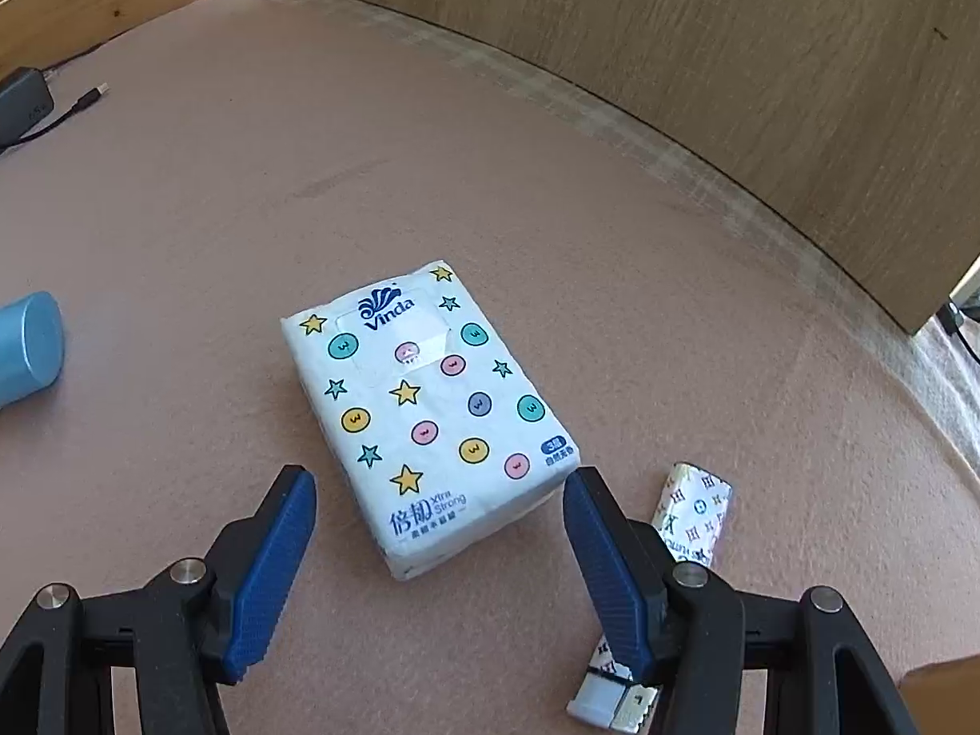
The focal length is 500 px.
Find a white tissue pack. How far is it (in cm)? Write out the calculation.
Pixel: (426, 417)
Edge pixels: (334, 455), (519, 367)
Span in pixels = √((519 - 334)² + (455 - 367)²) = 205 px
Real span ≈ 5.2 cm
Distance from the camera = focal length × real span / span in pixels = 500 × 5.2 / 205 = 12.7 cm
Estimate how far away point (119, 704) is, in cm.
9.2
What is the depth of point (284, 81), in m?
0.255
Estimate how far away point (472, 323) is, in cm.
13.3
